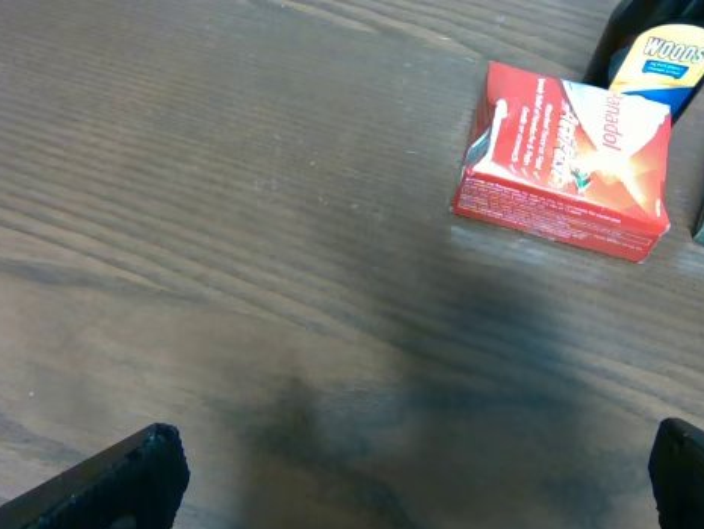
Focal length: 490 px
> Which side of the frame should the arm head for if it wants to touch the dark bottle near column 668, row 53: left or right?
Right
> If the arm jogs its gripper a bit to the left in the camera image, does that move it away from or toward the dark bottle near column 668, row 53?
Away from
